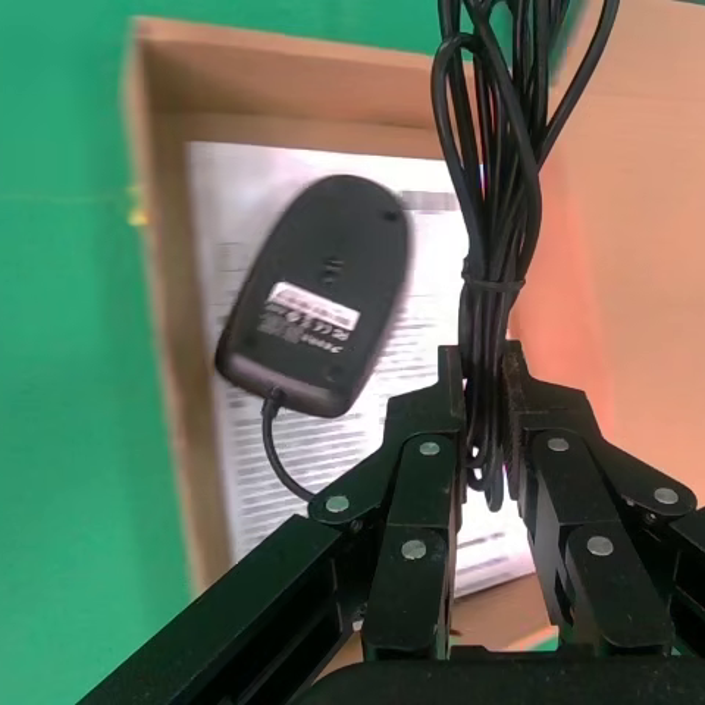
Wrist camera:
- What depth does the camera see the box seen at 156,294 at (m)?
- 0.235 meters
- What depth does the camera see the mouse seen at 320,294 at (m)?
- 0.258 meters
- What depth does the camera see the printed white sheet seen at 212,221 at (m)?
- 0.263 meters
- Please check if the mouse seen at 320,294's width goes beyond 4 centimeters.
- yes
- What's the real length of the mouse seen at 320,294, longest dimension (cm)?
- 10.4 centimeters
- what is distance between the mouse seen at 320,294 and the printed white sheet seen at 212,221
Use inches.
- 2.2 inches
